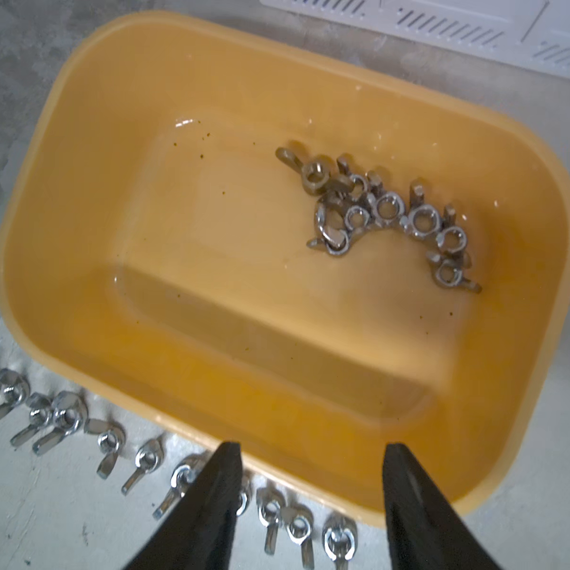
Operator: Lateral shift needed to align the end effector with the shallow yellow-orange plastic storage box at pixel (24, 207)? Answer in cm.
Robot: 14.0 centimeters left.
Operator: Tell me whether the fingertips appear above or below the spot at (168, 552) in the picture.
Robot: In the picture, the fingertips are above the spot at (168, 552).
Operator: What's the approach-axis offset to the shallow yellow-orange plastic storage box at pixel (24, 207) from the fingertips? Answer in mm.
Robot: The shallow yellow-orange plastic storage box at pixel (24, 207) is 90 millimeters ahead.
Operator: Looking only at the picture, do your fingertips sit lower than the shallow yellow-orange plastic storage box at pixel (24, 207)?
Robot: Yes.
